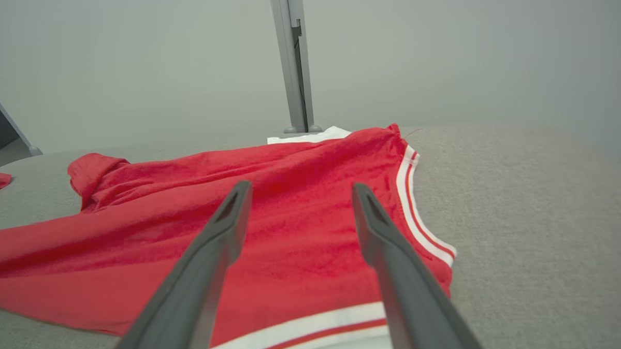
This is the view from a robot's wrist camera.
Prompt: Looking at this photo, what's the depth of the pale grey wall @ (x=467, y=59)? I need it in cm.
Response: 56.0 cm

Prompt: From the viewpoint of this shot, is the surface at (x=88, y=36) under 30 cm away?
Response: no

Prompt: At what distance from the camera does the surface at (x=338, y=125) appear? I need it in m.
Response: 0.686 m

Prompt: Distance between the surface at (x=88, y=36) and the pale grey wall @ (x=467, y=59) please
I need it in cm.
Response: 92.9 cm

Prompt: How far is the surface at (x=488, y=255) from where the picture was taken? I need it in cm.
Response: 19.1 cm

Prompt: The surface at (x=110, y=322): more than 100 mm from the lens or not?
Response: yes

